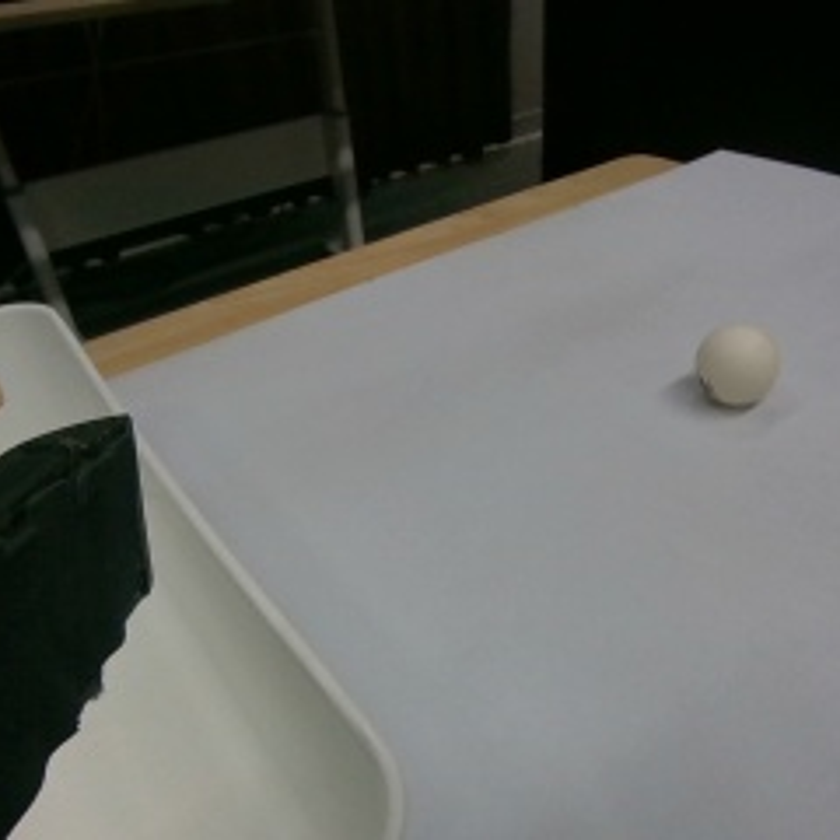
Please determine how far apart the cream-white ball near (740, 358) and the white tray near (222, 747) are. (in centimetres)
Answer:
That's roughly 27.7 cm.
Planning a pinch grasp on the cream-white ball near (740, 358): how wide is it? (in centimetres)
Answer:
That'd be about 3.7 cm.
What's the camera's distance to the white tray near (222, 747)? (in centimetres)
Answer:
It's about 24.0 cm away.
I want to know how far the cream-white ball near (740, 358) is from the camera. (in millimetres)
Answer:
Somewhere near 360 mm.
